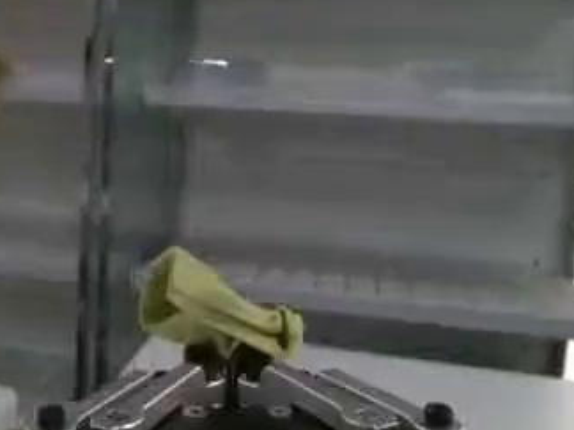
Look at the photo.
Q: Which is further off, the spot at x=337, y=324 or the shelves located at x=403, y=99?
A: The spot at x=337, y=324
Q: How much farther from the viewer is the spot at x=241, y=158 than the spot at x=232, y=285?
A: 32 centimetres
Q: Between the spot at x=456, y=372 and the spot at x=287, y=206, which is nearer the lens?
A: The spot at x=456, y=372
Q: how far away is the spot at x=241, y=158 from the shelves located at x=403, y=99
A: 50 centimetres
